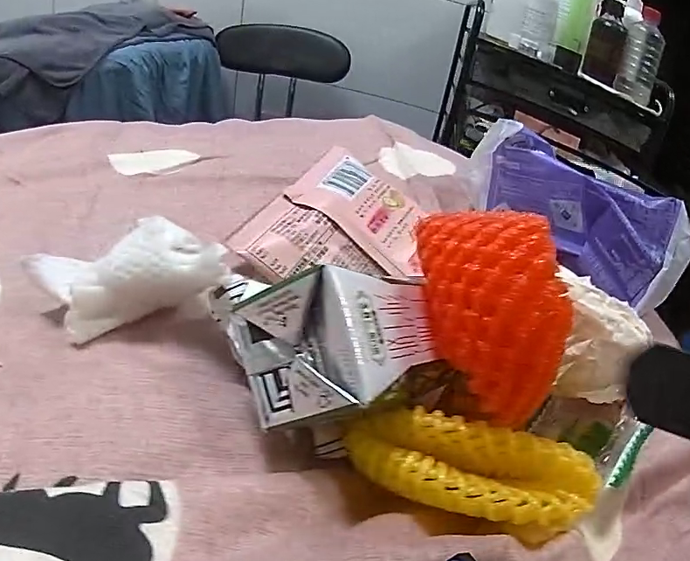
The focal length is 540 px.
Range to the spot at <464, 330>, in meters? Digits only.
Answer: 0.177
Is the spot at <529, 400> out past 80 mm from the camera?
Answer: yes
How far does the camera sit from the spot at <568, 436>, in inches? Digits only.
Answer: 8.5
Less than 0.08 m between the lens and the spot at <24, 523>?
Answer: no
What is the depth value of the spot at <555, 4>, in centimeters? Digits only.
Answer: 84.5
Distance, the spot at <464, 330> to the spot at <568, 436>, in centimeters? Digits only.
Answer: 8.5
